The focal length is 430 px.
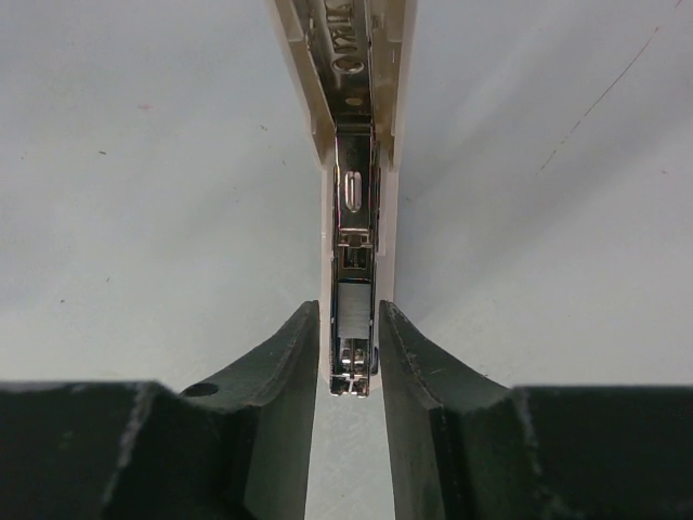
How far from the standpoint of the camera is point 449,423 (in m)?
0.046

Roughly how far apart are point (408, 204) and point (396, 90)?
72 millimetres

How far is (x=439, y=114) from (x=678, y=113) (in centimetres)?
8.9

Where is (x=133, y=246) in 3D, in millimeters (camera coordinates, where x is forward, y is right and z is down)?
(187, -97, -7)

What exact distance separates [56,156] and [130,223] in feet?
0.141

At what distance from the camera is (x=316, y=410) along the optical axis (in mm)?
195

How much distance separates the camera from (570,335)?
178 mm

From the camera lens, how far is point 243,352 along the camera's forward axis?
19.2 centimetres

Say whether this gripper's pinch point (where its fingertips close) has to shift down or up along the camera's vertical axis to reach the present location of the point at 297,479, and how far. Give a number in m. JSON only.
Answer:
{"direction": "down", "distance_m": 0.028}

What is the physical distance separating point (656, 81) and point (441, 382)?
0.154 m

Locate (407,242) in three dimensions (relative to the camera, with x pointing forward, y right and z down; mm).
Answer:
(176, 23, -9)

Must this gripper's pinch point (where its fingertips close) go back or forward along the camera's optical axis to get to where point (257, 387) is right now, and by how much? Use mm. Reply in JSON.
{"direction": "back", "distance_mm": 74}

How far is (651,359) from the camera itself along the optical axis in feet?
0.579

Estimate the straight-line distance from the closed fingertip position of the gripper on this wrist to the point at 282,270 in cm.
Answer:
4.6

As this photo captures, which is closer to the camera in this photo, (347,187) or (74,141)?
(347,187)

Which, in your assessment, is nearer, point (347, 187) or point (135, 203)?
point (347, 187)

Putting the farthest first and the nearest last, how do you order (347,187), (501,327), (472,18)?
(501,327), (472,18), (347,187)

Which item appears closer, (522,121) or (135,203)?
(522,121)

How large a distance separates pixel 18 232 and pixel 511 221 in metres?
0.218

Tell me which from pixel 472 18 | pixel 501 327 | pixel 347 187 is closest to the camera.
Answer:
pixel 347 187

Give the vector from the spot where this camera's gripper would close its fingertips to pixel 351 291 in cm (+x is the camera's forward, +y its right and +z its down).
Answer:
(0.3, 0.1, -0.6)

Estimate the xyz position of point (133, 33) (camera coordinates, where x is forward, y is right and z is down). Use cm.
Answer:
(17.0, -8.9, -9.3)

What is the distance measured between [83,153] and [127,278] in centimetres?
5.7

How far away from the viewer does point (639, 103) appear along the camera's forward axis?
0.159 m

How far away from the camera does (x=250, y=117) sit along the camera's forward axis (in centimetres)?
17.3

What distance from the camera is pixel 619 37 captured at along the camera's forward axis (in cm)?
15.5

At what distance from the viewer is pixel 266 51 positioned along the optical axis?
0.167 m
